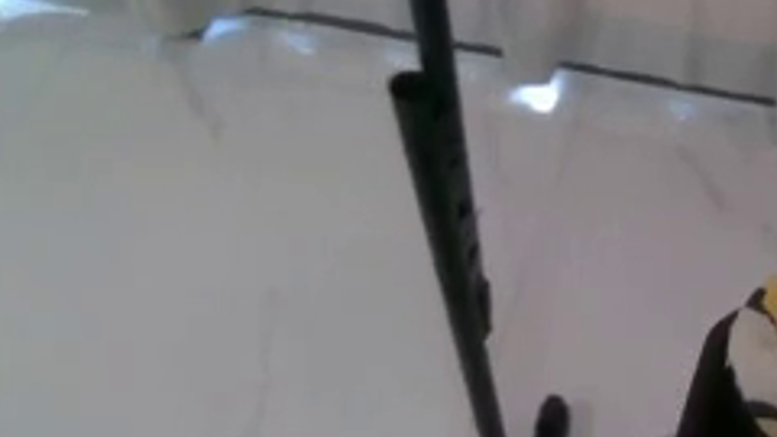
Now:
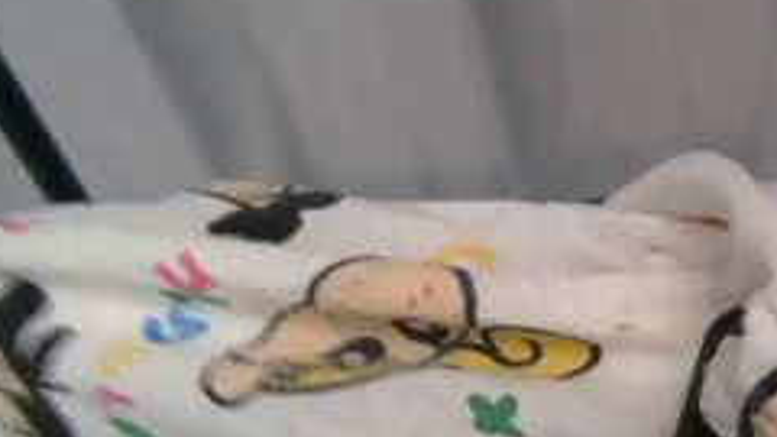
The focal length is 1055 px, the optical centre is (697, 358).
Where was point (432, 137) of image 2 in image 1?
[716, 1]
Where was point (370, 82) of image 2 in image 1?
out of view
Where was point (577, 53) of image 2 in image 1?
out of view
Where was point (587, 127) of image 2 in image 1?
out of view
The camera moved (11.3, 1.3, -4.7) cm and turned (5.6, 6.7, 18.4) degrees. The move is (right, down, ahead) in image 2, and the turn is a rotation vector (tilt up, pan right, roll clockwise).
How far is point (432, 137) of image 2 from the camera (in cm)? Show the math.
Same point in image 1: (716, 1)
Lens distortion: small
With the camera's turn undone = (716, 1) rotated by (-5.6, -6.7, -18.4) degrees = (500, 139)
Parallax in x = 500 - 432 = 68 px
Pixels from centre = 500 - 697 = -197 px
Depth = (focal length * move right - pixels from centre * move ahead) / parallax = (1055 * 11.3 - (-197) * (-4.7)) / 68 = (11921.5 - 925.9) / 68 = 10995.6 / 68 = 161.7 cm
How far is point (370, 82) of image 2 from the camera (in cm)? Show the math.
Same point in image 1: out of view, so can't triangulate
Depth ~ 149.6 cm
